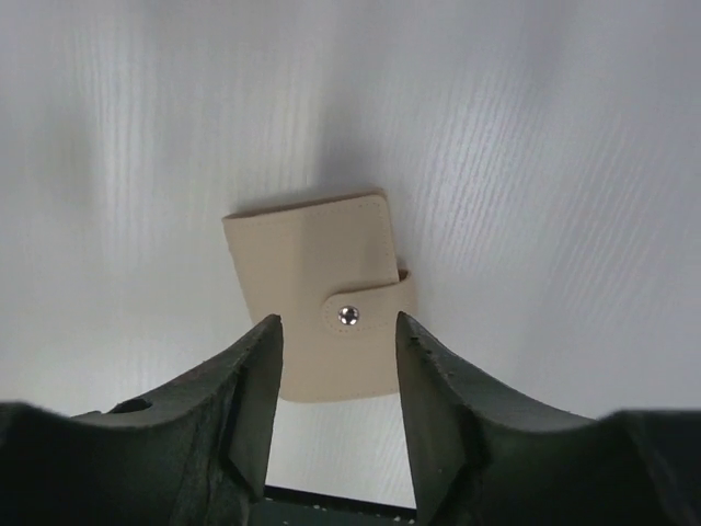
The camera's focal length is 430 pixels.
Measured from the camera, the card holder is 20.4 centimetres away.
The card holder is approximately 8.3 centimetres in width.
